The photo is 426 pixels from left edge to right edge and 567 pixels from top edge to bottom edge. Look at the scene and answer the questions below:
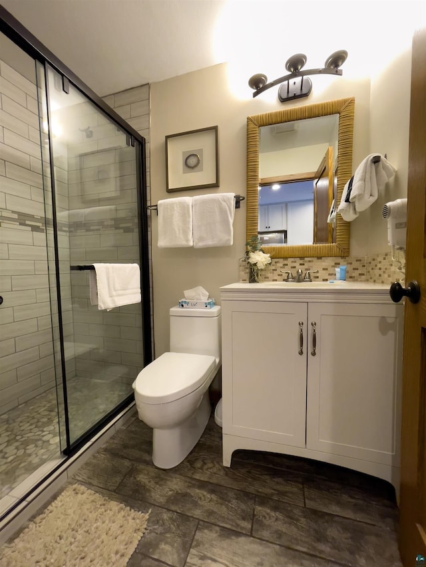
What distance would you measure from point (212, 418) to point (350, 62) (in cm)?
234

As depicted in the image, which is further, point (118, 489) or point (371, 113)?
point (371, 113)

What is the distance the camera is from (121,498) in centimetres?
101

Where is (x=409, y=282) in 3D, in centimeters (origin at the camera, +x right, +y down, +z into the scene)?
(60, 0, 72)

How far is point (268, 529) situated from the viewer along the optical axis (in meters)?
0.89

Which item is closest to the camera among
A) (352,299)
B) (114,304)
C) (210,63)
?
(352,299)

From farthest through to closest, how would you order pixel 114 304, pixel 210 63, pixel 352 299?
pixel 210 63, pixel 114 304, pixel 352 299

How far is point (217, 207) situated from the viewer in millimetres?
1486

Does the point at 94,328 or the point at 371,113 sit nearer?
the point at 371,113

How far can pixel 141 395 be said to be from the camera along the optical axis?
3.40 feet

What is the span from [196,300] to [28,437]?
1.22m

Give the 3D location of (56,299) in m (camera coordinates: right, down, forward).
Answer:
(-0.82, 0.08, 1.23)

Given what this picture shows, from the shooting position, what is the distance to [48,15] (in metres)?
1.26

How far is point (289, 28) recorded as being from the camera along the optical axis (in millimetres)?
1325

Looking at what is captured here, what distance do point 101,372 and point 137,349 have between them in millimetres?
288

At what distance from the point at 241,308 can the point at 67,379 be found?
107cm

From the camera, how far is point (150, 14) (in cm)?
126

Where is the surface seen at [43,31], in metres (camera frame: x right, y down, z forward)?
(-0.98, -1.46, 1.35)

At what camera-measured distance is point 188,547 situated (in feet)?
2.72

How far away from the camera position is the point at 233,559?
800mm

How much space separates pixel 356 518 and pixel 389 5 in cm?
236

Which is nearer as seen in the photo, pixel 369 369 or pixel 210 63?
pixel 369 369

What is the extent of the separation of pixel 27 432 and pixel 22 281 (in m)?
0.96
